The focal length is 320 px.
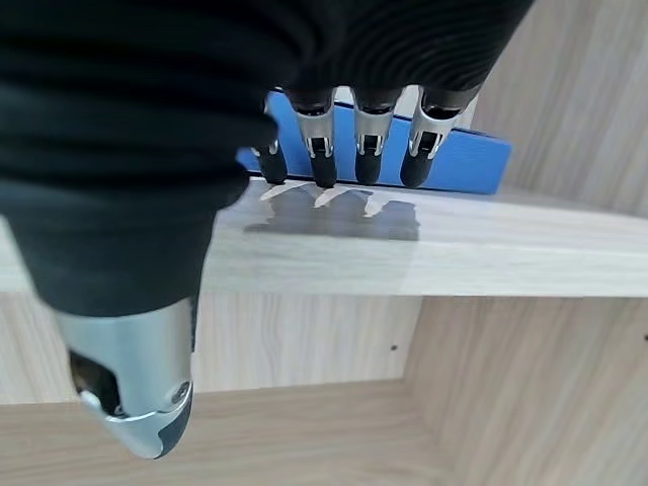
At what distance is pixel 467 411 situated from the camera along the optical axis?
0.377 meters

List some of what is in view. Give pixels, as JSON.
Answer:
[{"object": "folder", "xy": [456, 162]}]

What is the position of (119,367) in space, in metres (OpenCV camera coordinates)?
(-0.040, 0.023, 0.068)

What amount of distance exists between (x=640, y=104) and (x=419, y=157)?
26.0 centimetres

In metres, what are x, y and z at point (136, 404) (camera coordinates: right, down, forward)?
(-0.040, 0.034, 0.074)

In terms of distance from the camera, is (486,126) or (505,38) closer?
(505,38)

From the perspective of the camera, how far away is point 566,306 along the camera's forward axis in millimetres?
283

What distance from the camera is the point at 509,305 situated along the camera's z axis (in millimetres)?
334

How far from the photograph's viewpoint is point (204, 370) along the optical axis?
41.4 cm

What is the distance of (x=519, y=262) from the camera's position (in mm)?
142

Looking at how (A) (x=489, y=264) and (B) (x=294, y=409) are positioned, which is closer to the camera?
(A) (x=489, y=264)

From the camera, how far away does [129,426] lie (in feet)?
0.252

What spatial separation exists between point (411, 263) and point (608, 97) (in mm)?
299

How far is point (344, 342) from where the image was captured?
0.454 meters

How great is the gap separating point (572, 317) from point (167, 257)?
338 millimetres

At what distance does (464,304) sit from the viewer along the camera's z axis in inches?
15.34

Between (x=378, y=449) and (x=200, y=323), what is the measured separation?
0.857ft

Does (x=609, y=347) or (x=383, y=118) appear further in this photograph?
(x=609, y=347)
